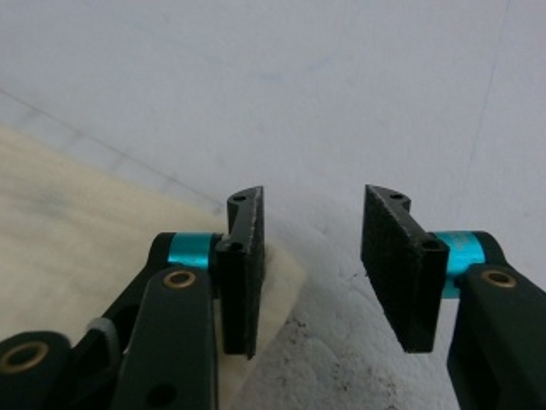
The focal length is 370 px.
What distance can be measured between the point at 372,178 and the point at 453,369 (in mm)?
78

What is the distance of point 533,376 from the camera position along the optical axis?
4.7cm

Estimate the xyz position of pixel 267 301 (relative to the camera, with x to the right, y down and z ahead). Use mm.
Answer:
(-2, 29, 111)

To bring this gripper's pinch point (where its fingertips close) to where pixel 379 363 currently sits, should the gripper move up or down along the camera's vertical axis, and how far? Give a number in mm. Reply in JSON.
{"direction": "down", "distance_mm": 39}

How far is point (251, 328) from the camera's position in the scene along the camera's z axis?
0.077 meters

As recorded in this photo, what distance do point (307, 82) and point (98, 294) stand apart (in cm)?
11.4

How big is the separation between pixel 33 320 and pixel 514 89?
0.691ft

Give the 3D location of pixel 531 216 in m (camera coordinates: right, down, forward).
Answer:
(0.097, 0.004, 0.137)

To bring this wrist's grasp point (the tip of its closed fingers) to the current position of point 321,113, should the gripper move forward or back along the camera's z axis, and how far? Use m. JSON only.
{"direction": "forward", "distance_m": 0.038}

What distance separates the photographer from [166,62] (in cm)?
15.5

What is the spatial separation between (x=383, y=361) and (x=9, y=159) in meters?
0.136

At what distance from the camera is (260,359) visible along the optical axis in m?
0.103

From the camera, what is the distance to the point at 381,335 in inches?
4.32

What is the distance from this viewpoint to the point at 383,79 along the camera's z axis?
0.165 m

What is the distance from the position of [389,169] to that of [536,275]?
6.1 centimetres

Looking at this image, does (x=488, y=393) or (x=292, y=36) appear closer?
(x=488, y=393)

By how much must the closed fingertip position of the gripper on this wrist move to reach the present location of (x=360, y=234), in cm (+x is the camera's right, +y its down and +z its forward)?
(2.0, 0.4, 1.3)

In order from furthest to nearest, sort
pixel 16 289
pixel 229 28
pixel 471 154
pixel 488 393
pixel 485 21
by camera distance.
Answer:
pixel 485 21 → pixel 229 28 → pixel 471 154 → pixel 16 289 → pixel 488 393

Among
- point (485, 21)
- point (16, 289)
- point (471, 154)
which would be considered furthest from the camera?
point (485, 21)

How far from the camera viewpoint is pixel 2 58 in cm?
14.6

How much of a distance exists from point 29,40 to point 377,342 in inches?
6.94

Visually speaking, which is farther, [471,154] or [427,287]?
[471,154]

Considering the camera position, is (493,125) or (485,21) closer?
(493,125)

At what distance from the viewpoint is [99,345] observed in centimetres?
6.2

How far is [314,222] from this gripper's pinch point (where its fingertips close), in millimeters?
14

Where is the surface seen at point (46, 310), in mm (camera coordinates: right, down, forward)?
(-63, 29, 103)

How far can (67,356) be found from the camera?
53mm
